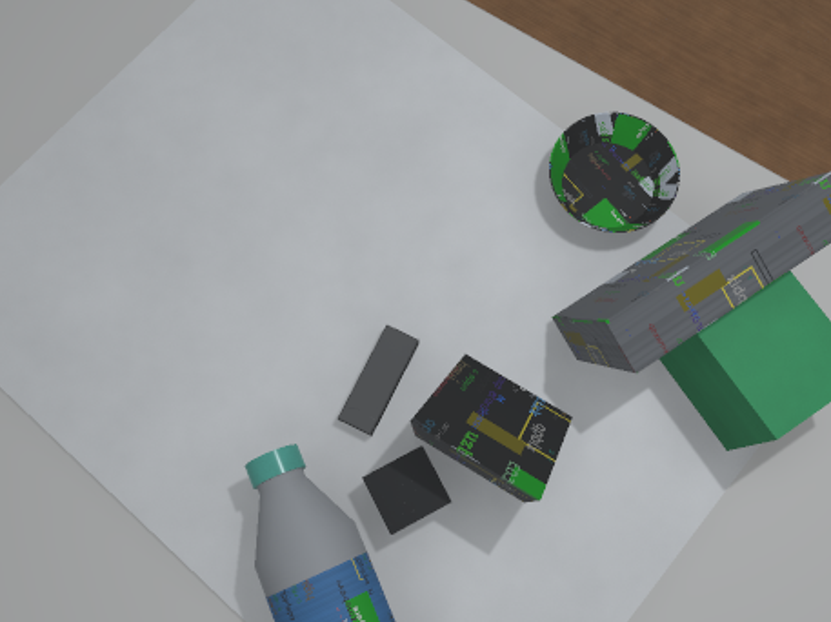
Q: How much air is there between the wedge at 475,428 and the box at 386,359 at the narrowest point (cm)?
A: 2.2 cm.
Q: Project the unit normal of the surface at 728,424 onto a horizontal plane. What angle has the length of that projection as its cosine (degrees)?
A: 0°.
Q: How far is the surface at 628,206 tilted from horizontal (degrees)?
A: 0°.
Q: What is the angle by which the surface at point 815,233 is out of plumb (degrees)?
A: 71°.
